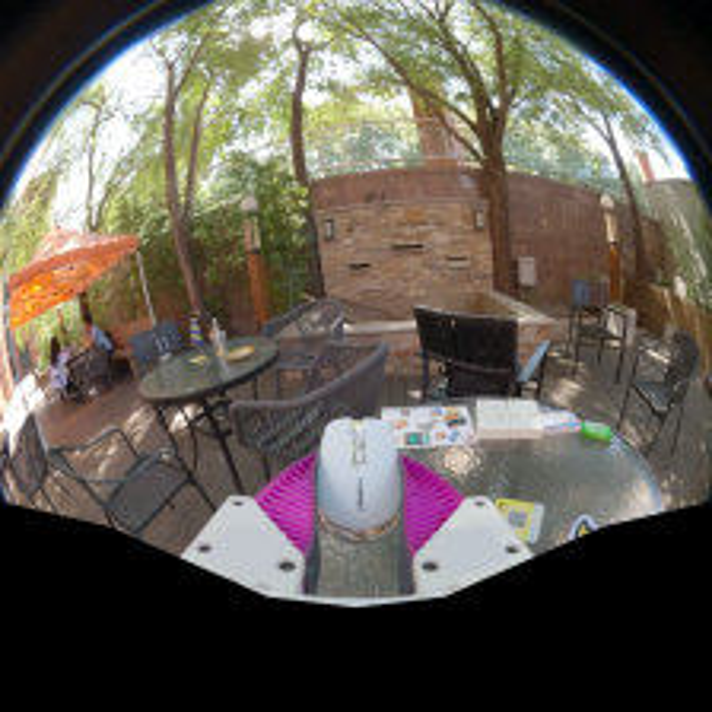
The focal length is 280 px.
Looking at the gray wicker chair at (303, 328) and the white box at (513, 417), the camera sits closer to the white box.
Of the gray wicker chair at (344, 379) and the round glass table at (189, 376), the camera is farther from the round glass table.
